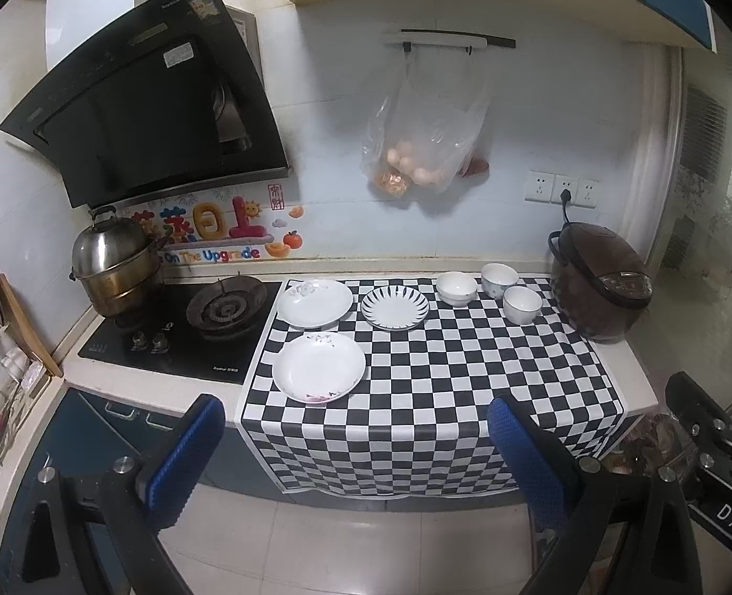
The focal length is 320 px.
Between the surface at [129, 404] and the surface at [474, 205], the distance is 1.11 m.
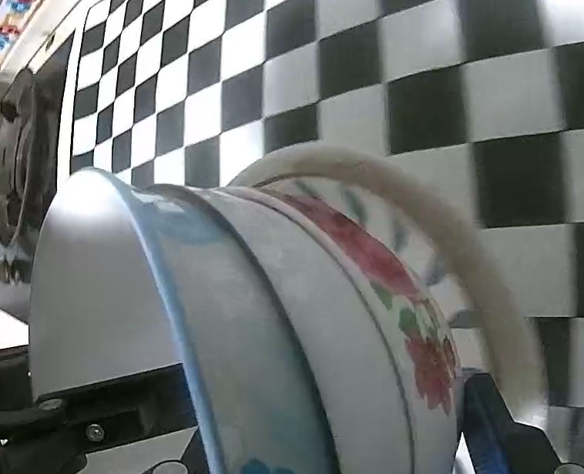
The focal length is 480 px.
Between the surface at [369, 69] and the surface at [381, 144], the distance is 0.04 m.
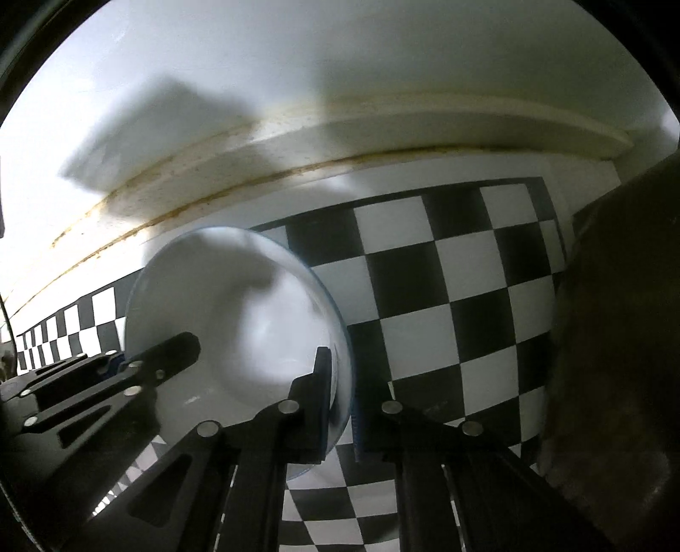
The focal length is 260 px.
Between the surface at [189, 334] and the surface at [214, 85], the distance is 0.13 m.
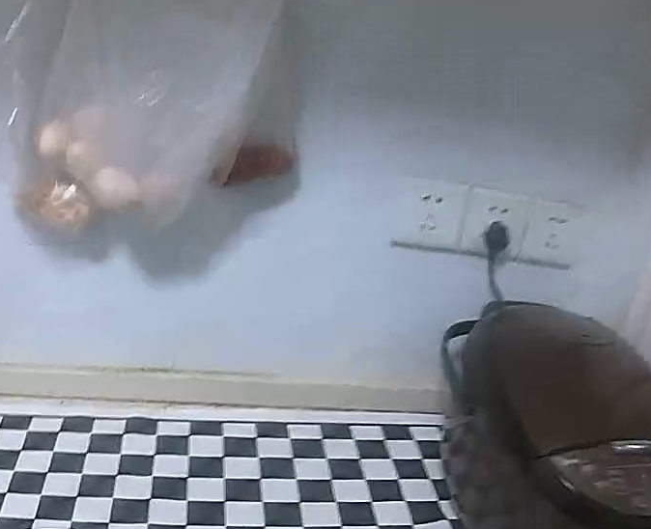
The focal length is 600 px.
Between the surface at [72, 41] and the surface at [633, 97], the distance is 0.67 m.
